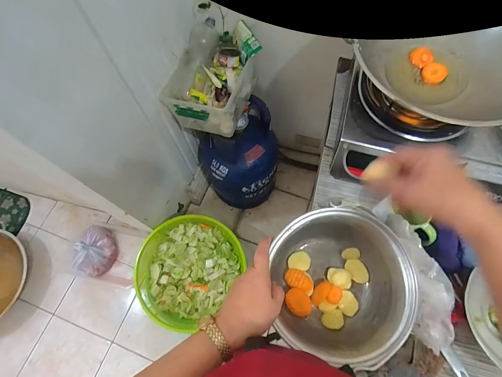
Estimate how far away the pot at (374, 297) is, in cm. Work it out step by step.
Opposite edges: (354, 209), (354, 370)
Physical size ~ 27.1 cm
Apparent size = 370 - 209 = 161 px
Focal length ~ 280 px
Depth = focal length * physical size / apparent size = 280 * 27.1 / 161 = 47.1 cm
